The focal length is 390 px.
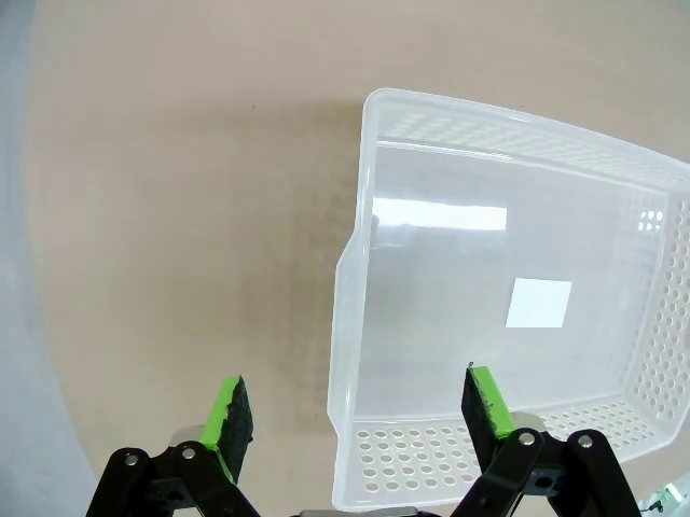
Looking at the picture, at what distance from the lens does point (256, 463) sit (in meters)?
0.261

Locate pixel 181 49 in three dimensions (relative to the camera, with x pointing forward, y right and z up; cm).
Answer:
(19.2, -9.0, 12.8)

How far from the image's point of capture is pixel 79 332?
0.730 ft

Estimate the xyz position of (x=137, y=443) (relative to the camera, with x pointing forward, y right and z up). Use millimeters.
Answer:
(246, -149, -132)

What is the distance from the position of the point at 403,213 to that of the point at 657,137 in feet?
0.853

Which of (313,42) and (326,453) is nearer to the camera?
(313,42)

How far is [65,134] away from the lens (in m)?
0.192

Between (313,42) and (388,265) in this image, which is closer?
(313,42)

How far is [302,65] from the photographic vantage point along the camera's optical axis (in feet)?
0.673

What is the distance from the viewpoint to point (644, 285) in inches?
11.09

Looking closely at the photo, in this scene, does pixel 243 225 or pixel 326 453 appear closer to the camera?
pixel 243 225

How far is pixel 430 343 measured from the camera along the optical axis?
0.259 m

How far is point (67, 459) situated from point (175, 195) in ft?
0.796

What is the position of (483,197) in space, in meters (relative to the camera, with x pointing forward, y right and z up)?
(0.240, 0.096, 0.045)

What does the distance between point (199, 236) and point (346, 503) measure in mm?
178

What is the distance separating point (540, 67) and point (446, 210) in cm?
12.9

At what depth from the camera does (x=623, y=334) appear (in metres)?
0.289

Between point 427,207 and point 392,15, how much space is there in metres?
0.123

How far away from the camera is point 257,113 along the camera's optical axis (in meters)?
0.209

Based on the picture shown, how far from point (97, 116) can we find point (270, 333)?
0.174m

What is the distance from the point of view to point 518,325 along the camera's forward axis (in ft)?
0.876
